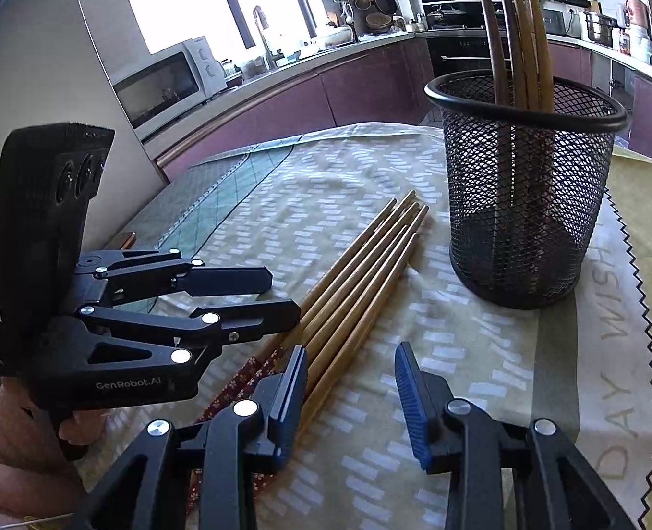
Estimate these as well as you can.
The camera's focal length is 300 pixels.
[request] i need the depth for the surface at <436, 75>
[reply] about 183.2 cm
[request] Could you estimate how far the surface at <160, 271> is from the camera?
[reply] about 15.5 cm
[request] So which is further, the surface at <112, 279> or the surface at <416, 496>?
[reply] the surface at <112, 279>
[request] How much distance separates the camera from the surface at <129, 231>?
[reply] about 40.0 cm
